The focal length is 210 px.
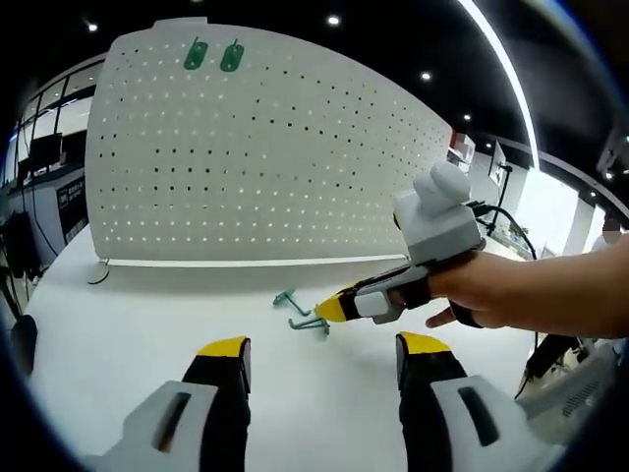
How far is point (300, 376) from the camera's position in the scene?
180 mm

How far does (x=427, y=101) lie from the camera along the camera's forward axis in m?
2.965

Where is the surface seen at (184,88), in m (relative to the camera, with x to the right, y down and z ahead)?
(-0.173, -0.194, 0.168)

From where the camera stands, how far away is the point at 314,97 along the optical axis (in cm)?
24.9

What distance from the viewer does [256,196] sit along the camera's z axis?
28.8 centimetres

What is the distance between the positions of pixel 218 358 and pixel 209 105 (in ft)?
0.901

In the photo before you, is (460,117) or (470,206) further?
(460,117)

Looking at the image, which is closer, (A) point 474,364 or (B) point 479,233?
(B) point 479,233

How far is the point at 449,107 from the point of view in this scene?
9.653 feet

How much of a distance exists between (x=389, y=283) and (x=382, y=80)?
13.26 inches

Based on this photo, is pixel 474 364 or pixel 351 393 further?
pixel 474 364

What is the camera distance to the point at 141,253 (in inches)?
9.30

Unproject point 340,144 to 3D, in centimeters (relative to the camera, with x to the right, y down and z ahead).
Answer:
(3.3, -15.3, 30.4)

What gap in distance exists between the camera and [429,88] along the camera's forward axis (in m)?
2.625

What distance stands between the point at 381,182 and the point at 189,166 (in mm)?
329

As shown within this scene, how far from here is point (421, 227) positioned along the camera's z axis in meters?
0.146

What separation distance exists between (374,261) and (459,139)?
5.097m

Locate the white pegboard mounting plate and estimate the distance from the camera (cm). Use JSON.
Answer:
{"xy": [265, 157], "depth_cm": 26.7}
